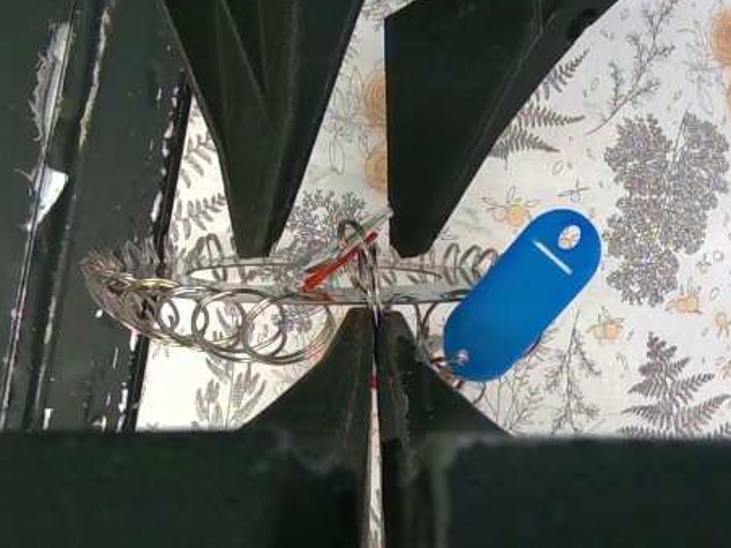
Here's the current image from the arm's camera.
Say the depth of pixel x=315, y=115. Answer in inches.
5.4
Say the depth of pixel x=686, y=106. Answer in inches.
15.8
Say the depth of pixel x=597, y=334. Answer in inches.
15.4
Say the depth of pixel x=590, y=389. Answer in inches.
15.3
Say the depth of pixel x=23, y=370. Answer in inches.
13.1
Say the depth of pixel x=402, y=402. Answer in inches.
3.6
